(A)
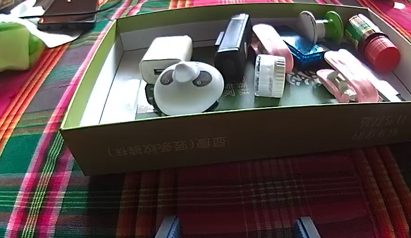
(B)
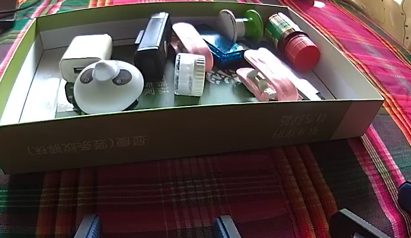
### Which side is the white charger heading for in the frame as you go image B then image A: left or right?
Right

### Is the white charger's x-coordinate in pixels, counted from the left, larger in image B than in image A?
No

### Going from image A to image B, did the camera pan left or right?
Right

